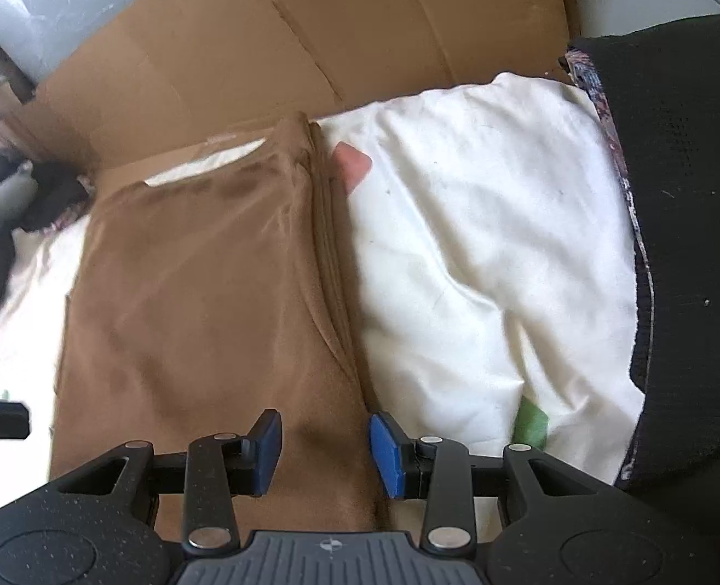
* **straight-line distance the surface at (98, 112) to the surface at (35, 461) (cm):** 55.6
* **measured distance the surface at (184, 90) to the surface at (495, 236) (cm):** 44.5
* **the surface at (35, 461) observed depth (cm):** 24.4
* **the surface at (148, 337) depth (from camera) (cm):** 26.5
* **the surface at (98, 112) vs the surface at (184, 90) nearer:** surface at (184, 90)
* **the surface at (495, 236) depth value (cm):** 23.1
